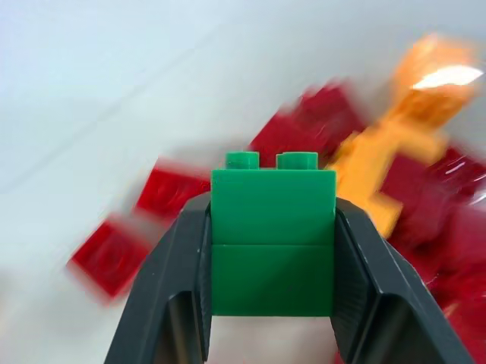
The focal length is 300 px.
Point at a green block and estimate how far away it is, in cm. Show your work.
Location: (259, 280)
Edge pixels: (272, 246), (272, 315)
Size in pixels = 315 − 246 = 69 px
True size ≈ 1.8 cm
Distance = focal length × true size / size in pixels = 300 × 1.8 / 69 = 7.8 cm
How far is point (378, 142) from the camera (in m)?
0.153
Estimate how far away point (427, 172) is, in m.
0.148
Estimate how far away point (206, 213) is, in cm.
8.0
